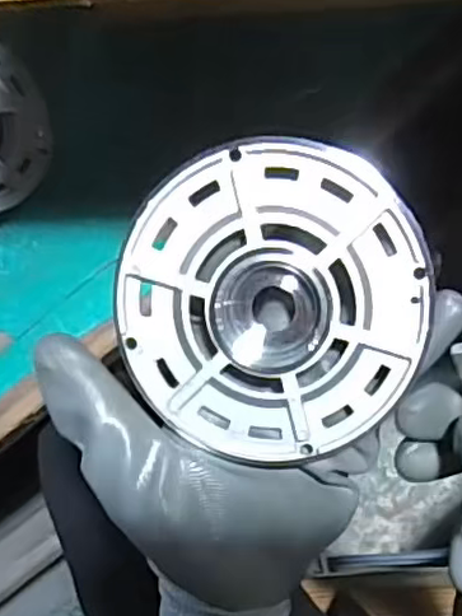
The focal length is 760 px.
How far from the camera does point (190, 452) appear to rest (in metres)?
0.272

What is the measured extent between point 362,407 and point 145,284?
0.292 feet

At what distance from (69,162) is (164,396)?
0.823ft

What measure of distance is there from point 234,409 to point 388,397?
0.185 feet

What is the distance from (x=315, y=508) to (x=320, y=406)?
0.044 m

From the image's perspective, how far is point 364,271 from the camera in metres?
0.268

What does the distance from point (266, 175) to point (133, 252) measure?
0.174 feet

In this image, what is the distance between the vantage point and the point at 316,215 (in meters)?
0.268

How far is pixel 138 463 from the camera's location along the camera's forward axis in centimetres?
26.8

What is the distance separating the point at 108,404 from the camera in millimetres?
273

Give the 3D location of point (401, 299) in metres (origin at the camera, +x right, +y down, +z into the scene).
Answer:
(0.060, -0.002, 0.267)

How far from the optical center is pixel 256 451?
27.6cm

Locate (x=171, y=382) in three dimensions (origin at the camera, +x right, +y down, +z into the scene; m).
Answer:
(-0.022, 0.028, 0.281)

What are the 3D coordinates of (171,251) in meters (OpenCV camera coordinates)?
(-0.020, -0.018, 0.276)

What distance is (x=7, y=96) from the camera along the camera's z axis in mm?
483

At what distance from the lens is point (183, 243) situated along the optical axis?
0.902 ft

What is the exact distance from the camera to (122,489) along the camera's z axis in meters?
0.266

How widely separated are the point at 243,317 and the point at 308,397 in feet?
0.123
